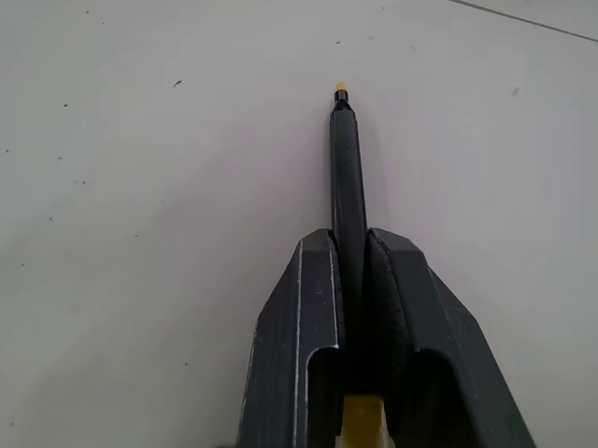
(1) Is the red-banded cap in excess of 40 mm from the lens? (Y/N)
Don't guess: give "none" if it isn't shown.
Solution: none
